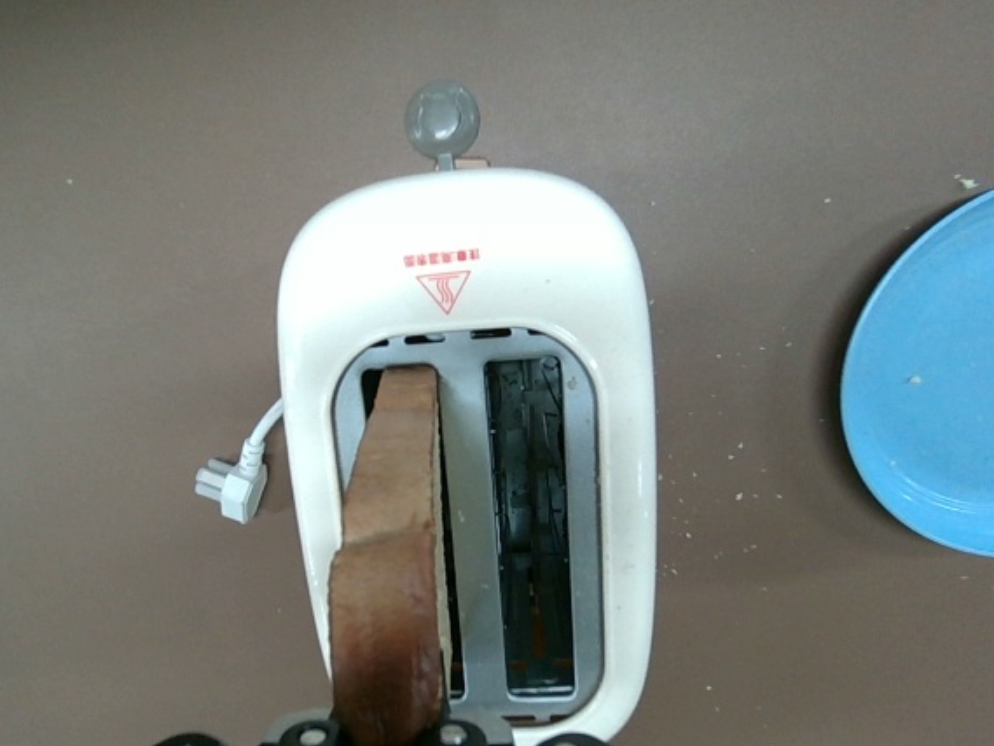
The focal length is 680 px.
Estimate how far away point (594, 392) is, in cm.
21.9
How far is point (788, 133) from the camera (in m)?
0.340
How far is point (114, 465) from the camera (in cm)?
41.7
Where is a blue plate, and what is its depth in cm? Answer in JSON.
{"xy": [918, 371], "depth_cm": 35.6}
